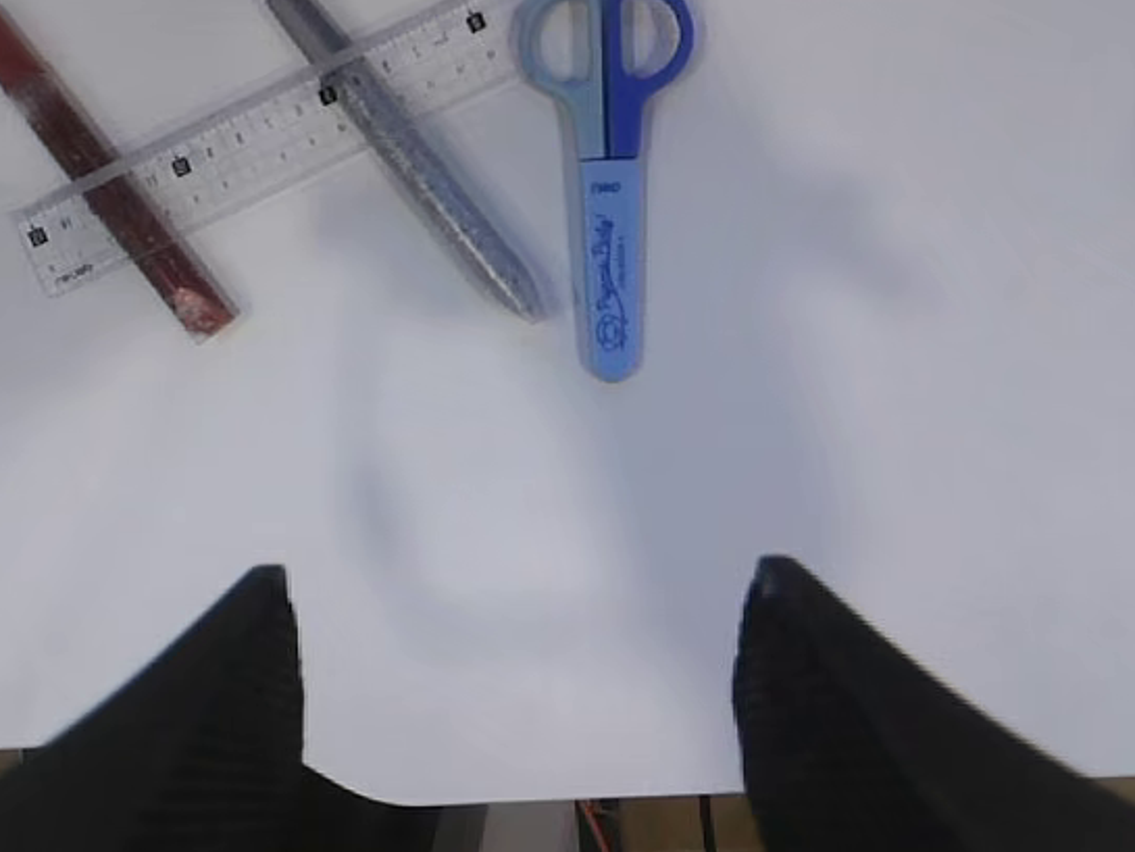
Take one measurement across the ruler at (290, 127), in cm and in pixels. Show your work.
Physical size: about 16.2 cm
Endpoints: (29, 258), (501, 22)
Apparent size = sqrt((501 - 29)^2 + (258 - 22)^2) = 528 px
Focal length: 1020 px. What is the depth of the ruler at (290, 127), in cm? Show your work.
Depth = focal length * physical size / apparent size = 1020 * 16.2 / 528 = 31.3 cm
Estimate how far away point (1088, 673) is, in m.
0.320
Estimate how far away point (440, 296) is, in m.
0.327
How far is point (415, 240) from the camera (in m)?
0.327
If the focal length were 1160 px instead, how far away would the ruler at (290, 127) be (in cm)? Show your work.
Depth = focal length * physical size / apparent size = 1160 * 16.2 / 528 = 35.6 cm
